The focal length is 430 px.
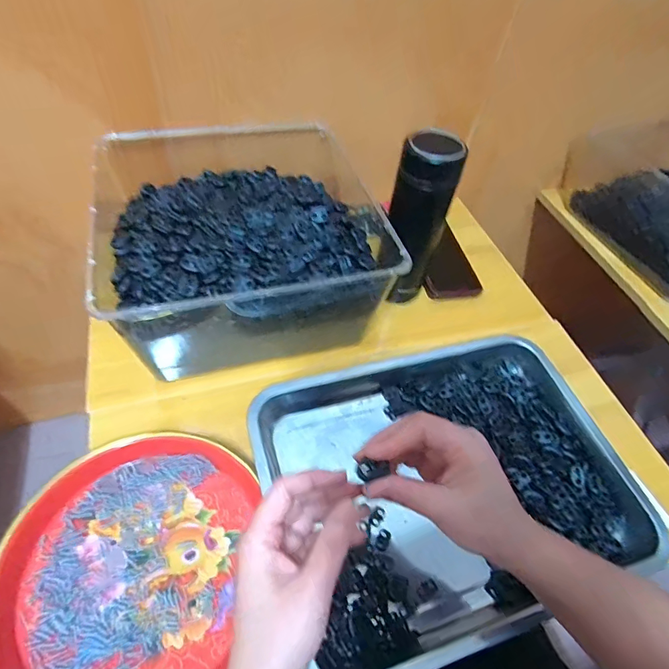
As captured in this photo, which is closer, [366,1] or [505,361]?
[505,361]

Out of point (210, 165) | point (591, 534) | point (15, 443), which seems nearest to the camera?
point (591, 534)

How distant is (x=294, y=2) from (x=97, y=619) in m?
0.945

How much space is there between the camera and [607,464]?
0.467 meters

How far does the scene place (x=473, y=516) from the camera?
279 millimetres

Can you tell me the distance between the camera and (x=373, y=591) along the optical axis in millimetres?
385

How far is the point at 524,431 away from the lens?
490mm

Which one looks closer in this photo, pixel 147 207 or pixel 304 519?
pixel 304 519

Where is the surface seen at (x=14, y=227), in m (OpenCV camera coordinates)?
(-0.484, -0.161, 0.648)

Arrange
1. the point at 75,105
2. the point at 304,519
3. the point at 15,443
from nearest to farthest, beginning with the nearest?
the point at 304,519, the point at 75,105, the point at 15,443

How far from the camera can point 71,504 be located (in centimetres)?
39.6

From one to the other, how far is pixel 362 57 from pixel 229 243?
1.980 feet

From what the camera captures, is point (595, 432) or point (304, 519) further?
point (595, 432)

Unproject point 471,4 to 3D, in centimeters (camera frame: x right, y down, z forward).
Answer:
(22.2, -53.3, 69.2)

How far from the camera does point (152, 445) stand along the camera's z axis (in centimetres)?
44.0

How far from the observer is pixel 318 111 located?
35.36 inches

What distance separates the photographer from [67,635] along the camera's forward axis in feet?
1.109

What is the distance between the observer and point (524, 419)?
50.1 centimetres

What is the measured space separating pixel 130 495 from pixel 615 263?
0.847 m

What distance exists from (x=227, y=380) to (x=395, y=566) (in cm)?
26.8

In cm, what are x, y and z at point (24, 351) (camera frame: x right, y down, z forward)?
(-60.9, 3.4, 84.2)

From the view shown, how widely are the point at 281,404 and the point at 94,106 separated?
1.481ft

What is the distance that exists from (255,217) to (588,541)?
1.570 ft
